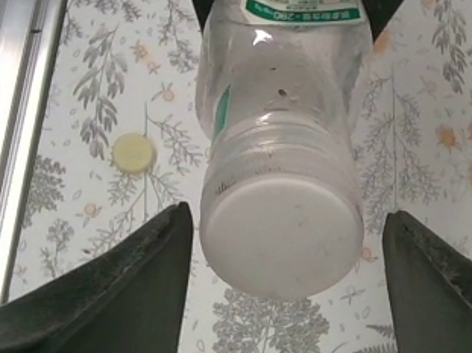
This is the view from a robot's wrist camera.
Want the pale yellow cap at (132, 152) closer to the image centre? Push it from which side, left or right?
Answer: left
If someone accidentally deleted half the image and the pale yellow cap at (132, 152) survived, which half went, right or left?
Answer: right
